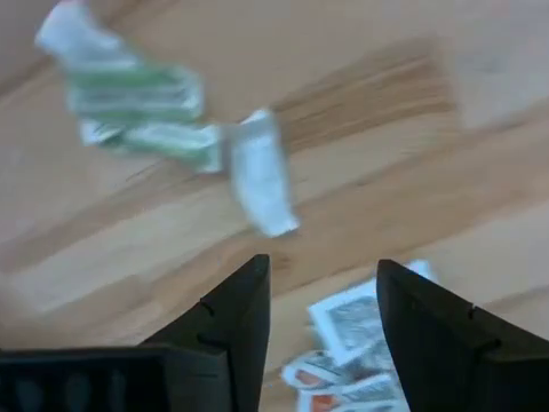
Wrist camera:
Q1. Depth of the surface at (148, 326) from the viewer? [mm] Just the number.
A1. 206

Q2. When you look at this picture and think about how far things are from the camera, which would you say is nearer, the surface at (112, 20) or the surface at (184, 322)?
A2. surface at (184, 322)

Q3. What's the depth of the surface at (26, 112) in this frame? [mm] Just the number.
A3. 162

